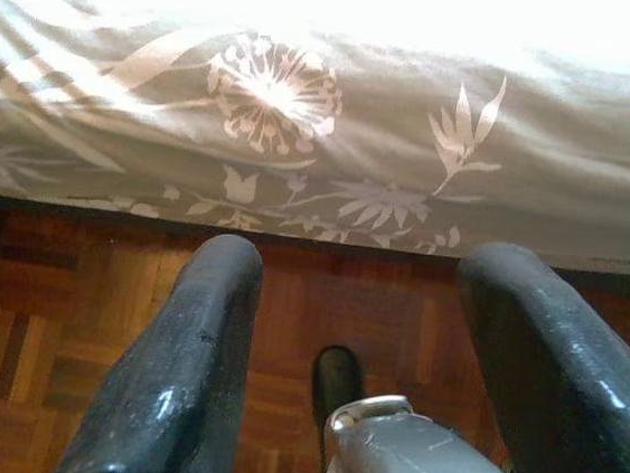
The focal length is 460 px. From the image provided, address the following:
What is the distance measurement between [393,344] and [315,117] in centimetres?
45.9

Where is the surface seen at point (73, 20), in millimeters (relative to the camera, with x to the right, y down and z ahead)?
(-158, -141, 296)

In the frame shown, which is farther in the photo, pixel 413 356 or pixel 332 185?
pixel 413 356

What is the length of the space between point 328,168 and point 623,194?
0.201 metres

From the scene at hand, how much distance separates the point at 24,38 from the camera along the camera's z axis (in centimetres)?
29.8

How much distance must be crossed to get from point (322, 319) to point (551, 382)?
0.624 m

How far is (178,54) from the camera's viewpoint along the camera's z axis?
0.958 feet

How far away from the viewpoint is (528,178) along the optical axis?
29.6 cm

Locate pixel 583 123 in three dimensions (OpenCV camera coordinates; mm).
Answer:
(168, -71, 275)

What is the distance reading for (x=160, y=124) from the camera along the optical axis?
308 millimetres

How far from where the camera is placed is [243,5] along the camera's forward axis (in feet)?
0.948

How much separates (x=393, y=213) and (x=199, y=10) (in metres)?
0.201

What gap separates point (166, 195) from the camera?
1.263ft

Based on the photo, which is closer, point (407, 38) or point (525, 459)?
point (525, 459)

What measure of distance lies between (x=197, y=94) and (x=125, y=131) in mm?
58

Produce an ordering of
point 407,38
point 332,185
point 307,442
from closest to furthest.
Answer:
point 407,38 < point 332,185 < point 307,442

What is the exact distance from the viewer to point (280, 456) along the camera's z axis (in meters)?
0.653

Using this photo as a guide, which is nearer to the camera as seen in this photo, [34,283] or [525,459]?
[525,459]

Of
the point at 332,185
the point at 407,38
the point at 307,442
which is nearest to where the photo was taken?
the point at 407,38

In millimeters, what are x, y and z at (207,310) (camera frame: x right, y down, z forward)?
(-16, 11, 69)

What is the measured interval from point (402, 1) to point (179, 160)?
0.186m

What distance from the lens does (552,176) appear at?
292 millimetres

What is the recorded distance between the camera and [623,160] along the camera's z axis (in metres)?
0.280
